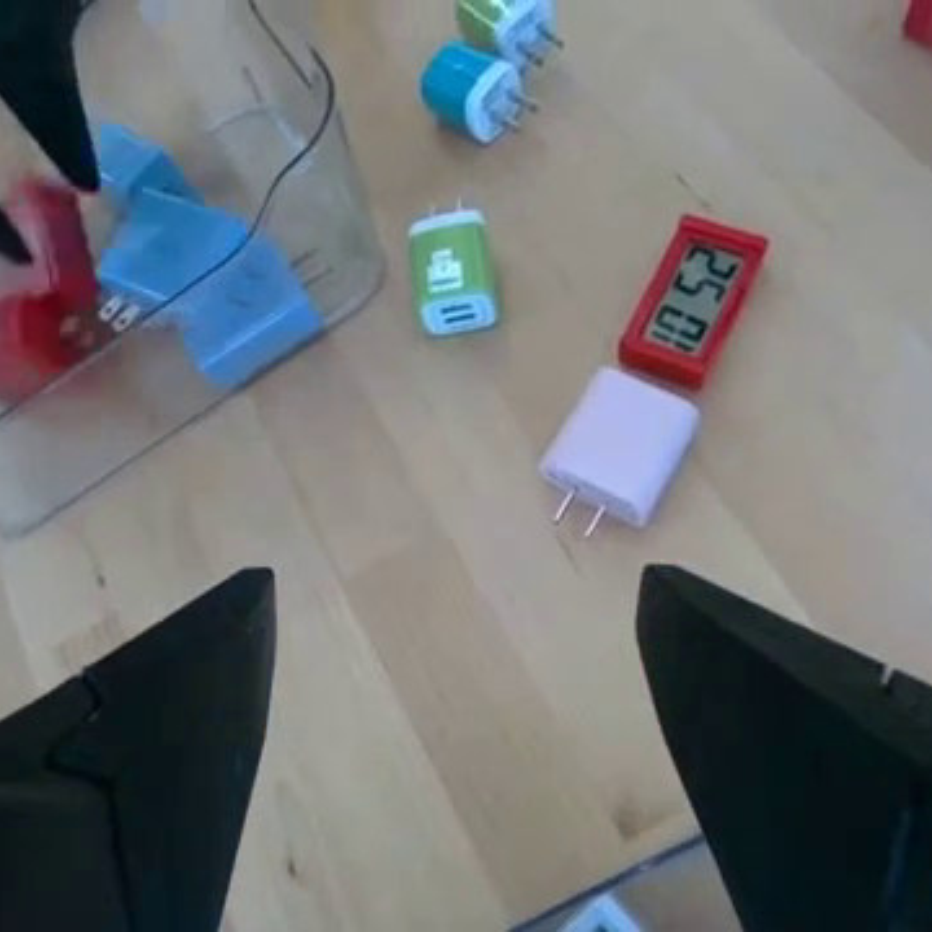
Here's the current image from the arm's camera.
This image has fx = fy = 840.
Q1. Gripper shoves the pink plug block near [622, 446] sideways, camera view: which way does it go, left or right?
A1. Right.

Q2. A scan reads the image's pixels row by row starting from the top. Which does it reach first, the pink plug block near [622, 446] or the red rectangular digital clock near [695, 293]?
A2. The red rectangular digital clock.

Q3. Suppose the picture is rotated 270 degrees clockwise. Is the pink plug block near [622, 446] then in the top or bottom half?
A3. Top.

